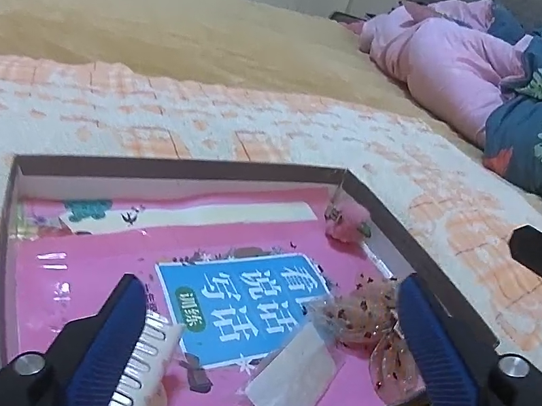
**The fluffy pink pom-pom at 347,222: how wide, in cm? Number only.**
4.6

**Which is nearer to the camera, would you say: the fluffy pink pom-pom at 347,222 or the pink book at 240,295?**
pink book

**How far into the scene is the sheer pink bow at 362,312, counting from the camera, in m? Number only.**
0.261

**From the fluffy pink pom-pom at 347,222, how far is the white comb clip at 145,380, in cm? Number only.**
22.9

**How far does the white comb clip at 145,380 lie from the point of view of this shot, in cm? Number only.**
16.2

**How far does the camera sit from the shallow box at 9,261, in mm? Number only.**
206

